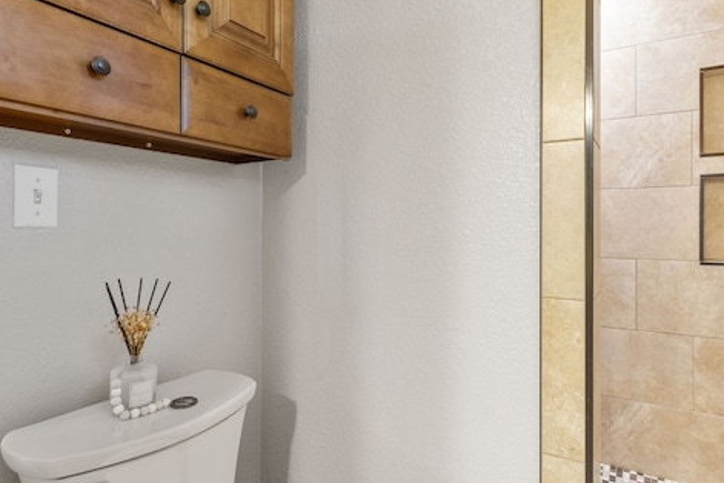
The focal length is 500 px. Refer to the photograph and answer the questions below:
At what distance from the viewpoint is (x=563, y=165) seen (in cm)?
86

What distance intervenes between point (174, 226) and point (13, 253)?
1.02 feet

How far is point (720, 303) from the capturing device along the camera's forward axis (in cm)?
196

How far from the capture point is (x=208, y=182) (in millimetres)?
1192

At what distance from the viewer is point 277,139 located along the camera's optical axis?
1.10m

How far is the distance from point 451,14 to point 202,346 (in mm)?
908

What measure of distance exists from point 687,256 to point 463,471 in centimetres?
161

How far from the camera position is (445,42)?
100cm

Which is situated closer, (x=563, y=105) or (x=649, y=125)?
(x=563, y=105)

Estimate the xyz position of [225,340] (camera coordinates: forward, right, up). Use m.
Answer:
(1.22, -0.33, -0.24)

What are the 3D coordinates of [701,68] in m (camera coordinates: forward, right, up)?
(1.98, 1.39, 0.71)

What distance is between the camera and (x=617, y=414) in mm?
2178

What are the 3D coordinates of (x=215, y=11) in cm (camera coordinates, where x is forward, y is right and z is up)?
(93, -27, 43)

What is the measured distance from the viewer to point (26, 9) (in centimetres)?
69

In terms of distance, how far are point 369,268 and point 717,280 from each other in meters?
1.67

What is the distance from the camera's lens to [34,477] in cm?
73

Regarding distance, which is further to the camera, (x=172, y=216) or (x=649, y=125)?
(x=649, y=125)

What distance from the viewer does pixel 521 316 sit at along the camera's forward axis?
913 mm

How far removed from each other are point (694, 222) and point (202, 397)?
2017 mm

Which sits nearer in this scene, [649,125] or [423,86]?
[423,86]

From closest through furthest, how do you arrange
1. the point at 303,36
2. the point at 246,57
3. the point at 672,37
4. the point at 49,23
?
the point at 49,23 < the point at 246,57 < the point at 303,36 < the point at 672,37

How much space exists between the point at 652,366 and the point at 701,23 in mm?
1444

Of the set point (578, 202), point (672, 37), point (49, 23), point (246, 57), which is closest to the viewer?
point (49, 23)
